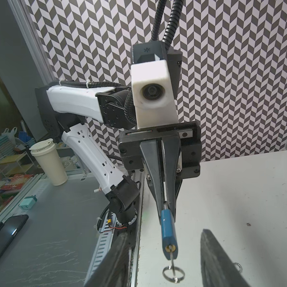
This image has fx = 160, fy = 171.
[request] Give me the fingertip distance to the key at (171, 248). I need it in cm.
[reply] 2.5 cm.
